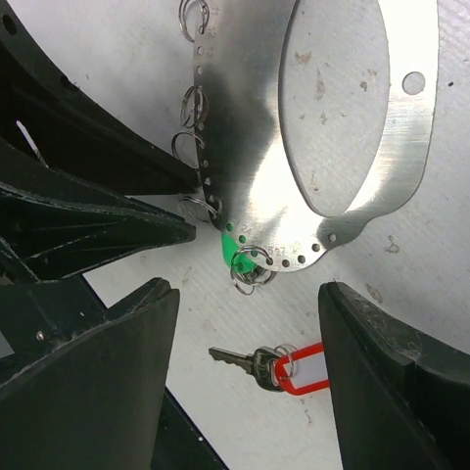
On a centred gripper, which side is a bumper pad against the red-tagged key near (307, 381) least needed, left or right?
Left.
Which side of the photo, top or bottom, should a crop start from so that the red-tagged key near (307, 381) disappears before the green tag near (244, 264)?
Bottom.
